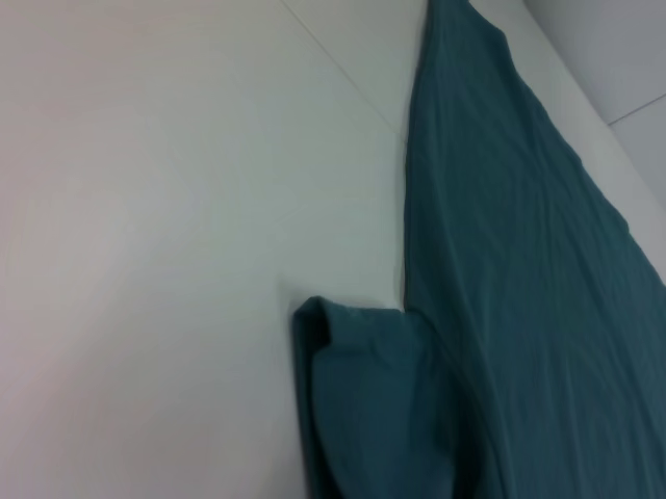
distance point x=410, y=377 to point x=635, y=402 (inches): 12
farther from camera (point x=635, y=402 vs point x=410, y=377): point x=635, y=402
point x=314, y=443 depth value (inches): 8
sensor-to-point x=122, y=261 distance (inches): 7
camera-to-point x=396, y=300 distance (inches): 11
